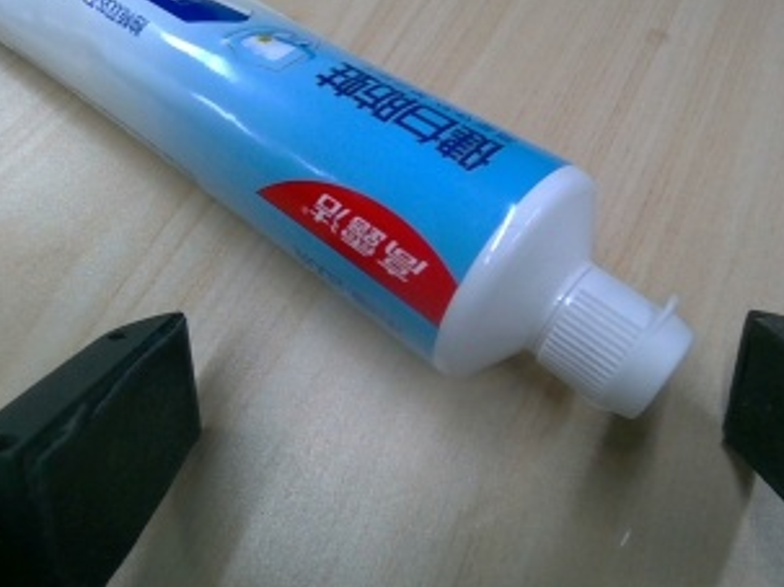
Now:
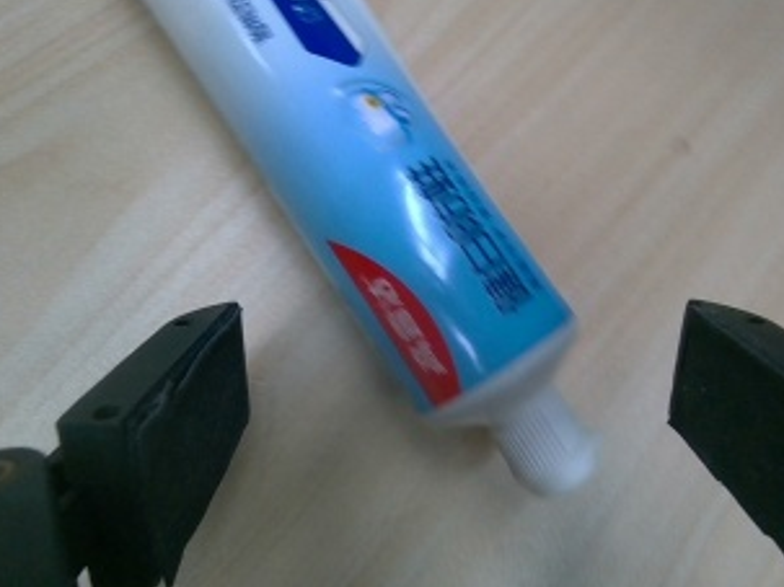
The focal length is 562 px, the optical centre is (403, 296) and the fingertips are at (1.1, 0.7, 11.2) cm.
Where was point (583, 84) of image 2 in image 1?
[523, 21]
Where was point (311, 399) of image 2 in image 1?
[308, 411]
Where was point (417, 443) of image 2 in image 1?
[466, 421]
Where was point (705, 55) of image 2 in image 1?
out of view
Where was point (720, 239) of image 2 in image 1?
[749, 104]
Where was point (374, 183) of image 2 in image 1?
[282, 103]
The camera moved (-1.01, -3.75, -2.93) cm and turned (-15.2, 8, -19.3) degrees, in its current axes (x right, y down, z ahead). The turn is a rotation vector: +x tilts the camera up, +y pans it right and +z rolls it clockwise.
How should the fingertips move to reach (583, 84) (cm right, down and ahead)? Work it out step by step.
In image 1: (523, 21)
Lens distortion: small
Without the rotation = (523, 21) rotated by (15.2, -8, 19.3) degrees = (580, -125)
Shift in y = -125 - 84 = -209 px
Pixels from centre = -125 - 296 = -421 px
Depth = (focal length · move down - pixels from centre · move ahead) / shift = (562 · (-3.75) - (-421) · (-2.93)) / (-209) = (-2107.5 - 1233.53) / (-209) = -3341.03 / (-209) = 16.0 cm
Right of the camera = (x - centre x) · depth / focal length = (583 - 403) · 16.0 / 562 = 5.1 cm
Down from the camera = (y - centre y) · depth / focal length = (84 - 296) · 16.0 / 562 = -6.0 cm
Offset = (right, down, depth) - fingertips = (5.1, -6.0, 16.0) - (1.1, 0.7, 11.2) = (4.0, -6.7, 4.8) cm
Between the fingers? no
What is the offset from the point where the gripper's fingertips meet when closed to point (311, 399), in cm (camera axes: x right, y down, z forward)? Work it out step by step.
In image 1: (308, 411)
Lens distortion: small
Without the rotation = (308, 411) rotated by (15.2, -8, 19.3) degrees = (219, 212)
Shift in y = 212 - 399 = -187 px
Pixels from centre = 212 - 296 = -84 px
Depth = (focal length · move down - pixels from centre · move ahead) / shift = (562 · (-3.75) - (-84) · (-2.93)) / (-187) = (-2107.5 - 246.12) / (-187) = -2353.62 / (-187) = 12.6 cm
Right of the camera = (x - centre x) · depth / focal length = (311 - 403) · 12.6 / 562 = -2.1 cm
Down from the camera = (y - centre y) · depth / focal length = (399 - 296) · 12.6 / 562 = 2.3 cm
Offset = (right, down, depth) - fingertips = (-2.1, 2.3, 12.6) - (1.1, 0.7, 11.2) = (-3.2, 1.6, 1.4) cm
Between the fingers? no
